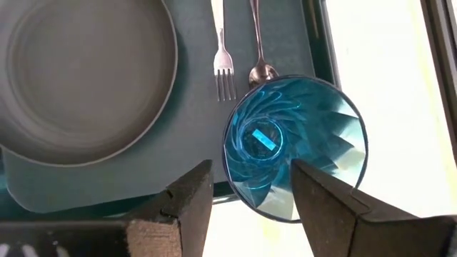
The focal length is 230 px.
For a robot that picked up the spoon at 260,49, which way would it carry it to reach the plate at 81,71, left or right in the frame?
Left.

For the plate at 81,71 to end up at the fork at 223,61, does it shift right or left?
Right.

